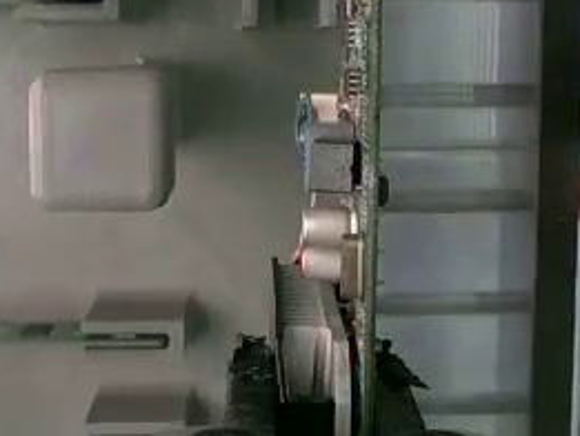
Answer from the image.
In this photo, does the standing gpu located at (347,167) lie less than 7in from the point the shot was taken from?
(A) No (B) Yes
B
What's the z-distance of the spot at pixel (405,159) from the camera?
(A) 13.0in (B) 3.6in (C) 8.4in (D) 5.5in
A
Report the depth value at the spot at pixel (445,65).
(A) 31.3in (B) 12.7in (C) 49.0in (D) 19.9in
B
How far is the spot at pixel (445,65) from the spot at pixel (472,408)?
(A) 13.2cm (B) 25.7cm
A
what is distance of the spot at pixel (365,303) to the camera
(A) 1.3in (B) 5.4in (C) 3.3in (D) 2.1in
B
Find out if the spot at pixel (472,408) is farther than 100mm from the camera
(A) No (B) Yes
B
